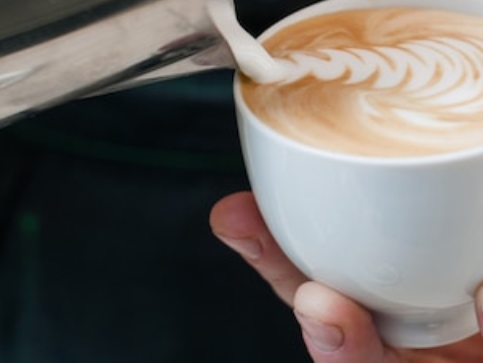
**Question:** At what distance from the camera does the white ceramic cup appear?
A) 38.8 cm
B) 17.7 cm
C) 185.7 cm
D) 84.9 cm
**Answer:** A) 38.8 cm

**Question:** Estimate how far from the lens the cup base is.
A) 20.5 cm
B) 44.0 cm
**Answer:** B) 44.0 cm

